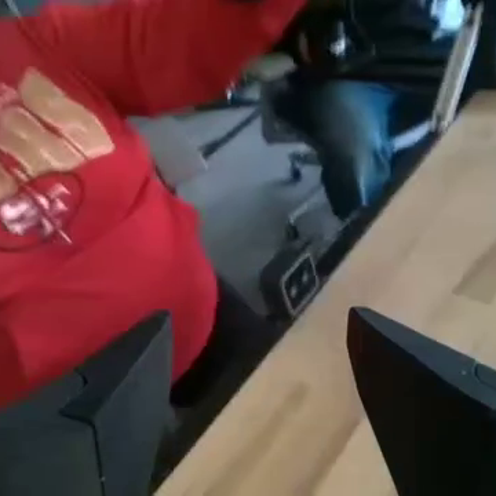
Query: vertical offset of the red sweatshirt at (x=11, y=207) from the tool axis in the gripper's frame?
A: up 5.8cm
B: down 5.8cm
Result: B
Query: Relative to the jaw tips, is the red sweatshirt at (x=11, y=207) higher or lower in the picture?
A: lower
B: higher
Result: B
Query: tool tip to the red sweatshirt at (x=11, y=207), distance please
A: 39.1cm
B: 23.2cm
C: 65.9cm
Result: A
